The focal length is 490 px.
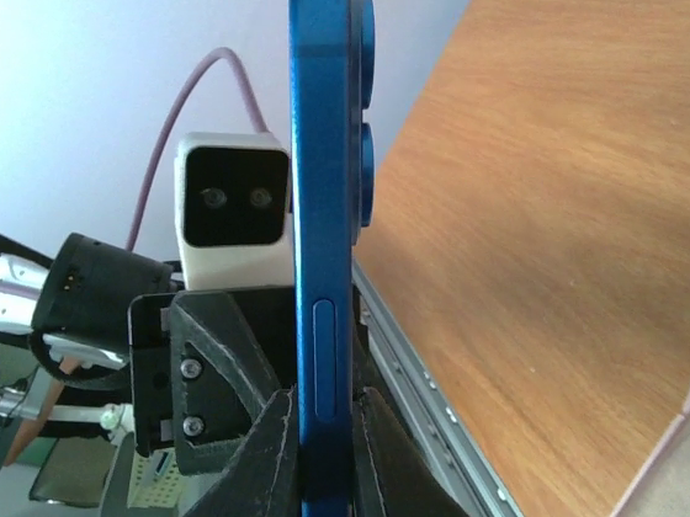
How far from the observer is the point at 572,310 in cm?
30.7

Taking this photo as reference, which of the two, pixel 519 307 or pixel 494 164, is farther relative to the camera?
pixel 494 164

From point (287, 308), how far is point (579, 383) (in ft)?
0.645

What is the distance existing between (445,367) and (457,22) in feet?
1.417

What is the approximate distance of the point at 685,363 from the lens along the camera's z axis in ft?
0.790

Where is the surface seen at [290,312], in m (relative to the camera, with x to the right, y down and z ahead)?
(-0.020, 0.019, 0.176)

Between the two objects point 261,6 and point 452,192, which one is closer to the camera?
point 452,192

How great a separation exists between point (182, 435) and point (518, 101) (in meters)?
0.391

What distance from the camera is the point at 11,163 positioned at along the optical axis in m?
0.600

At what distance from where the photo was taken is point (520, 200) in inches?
15.05

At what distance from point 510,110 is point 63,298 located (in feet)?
1.255

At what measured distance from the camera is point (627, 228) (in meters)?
0.293

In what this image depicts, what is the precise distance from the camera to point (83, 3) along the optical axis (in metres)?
0.544

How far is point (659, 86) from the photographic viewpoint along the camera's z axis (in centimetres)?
30.7

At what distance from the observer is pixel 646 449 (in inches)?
9.57

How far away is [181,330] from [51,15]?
567 millimetres

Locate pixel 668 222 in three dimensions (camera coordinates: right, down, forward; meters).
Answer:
(0.178, -0.020, 0.272)

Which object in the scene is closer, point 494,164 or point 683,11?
point 683,11

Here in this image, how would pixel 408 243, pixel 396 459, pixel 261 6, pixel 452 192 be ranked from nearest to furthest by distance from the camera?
pixel 396 459 < pixel 452 192 < pixel 408 243 < pixel 261 6

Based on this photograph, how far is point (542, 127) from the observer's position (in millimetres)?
389

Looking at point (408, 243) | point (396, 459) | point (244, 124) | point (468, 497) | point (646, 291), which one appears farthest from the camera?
point (244, 124)

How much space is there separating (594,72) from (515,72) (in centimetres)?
9.8

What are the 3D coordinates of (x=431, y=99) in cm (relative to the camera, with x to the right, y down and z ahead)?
(10.4, -19.1, 57.9)
